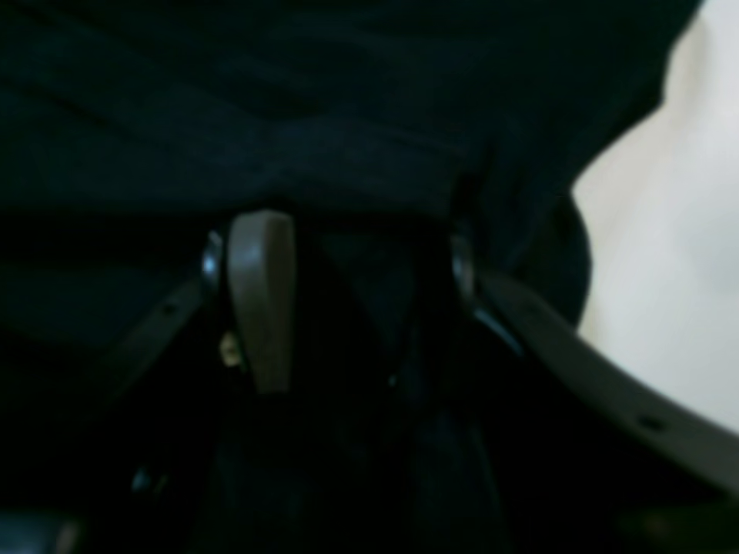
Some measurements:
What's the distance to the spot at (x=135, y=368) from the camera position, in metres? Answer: 0.07
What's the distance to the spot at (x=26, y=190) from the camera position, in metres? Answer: 0.11
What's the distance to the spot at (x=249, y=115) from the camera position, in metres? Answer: 0.12
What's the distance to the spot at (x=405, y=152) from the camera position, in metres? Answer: 0.12
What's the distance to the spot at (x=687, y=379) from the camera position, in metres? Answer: 0.15
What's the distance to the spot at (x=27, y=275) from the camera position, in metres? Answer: 0.11
